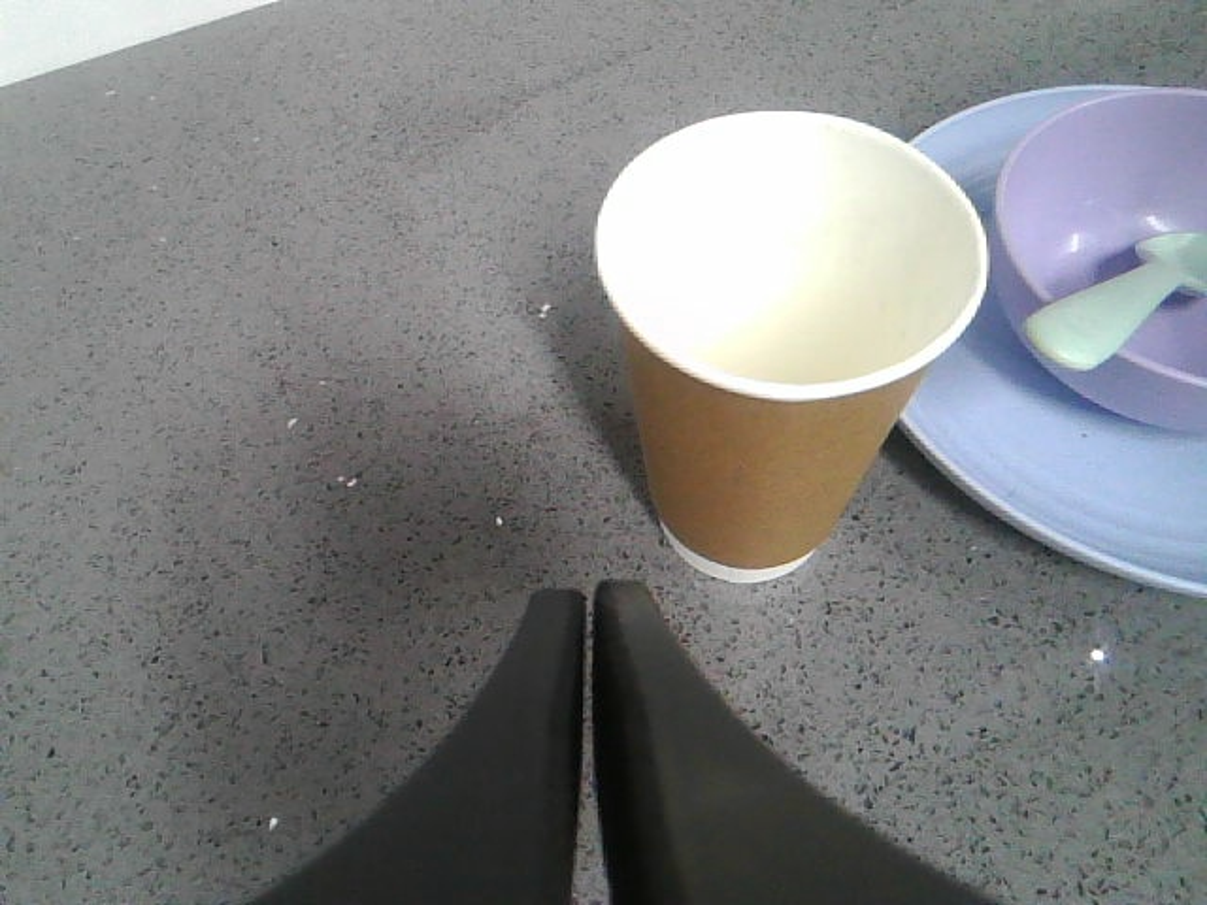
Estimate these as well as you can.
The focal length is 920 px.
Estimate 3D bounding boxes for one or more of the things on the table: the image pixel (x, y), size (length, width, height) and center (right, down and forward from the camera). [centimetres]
- brown cup: [781, 287], [8.5, 8.4, 12.9], [4.7, -1.5, 26.7] cm

